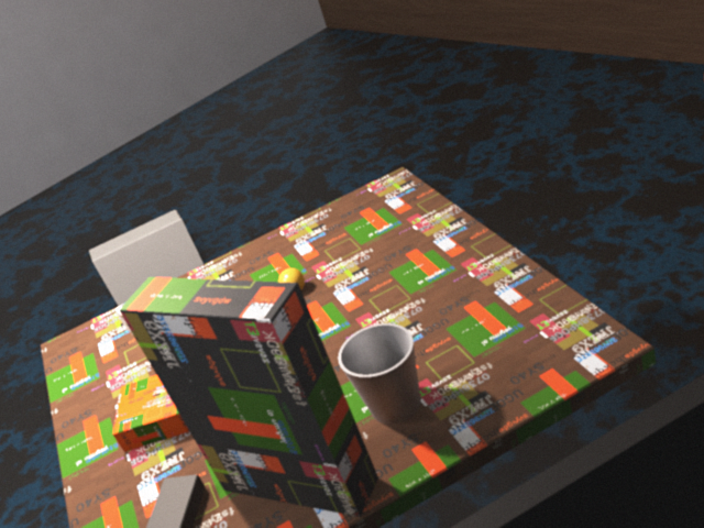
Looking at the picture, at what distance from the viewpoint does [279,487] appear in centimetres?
89.6

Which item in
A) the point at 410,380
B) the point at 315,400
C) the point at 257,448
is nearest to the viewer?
the point at 315,400

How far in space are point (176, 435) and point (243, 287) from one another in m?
0.376

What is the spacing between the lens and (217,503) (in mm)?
943

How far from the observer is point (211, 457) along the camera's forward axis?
0.915 metres

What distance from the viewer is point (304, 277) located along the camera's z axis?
1.239 meters

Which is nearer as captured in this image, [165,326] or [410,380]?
[165,326]

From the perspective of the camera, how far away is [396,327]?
3.149 ft

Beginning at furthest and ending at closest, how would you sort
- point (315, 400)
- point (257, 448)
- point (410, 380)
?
point (410, 380) → point (257, 448) → point (315, 400)

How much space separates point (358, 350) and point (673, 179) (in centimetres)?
183.3

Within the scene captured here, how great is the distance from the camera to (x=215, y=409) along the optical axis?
84.7cm

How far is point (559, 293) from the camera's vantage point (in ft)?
3.498

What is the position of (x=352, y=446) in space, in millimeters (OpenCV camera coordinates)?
(1, 191, 846)

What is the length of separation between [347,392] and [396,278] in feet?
0.762

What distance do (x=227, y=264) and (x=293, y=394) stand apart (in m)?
0.640

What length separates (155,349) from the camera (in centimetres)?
82.0

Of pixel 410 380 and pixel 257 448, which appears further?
pixel 410 380

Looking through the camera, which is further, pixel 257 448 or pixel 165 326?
pixel 257 448

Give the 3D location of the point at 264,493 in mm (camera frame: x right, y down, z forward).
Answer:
(-100, 261, 918)

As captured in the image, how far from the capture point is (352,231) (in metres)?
1.346

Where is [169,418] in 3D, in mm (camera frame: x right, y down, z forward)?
(-235, 200, 1042)

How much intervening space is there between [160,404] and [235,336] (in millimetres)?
367

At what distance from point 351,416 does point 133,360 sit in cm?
50.9
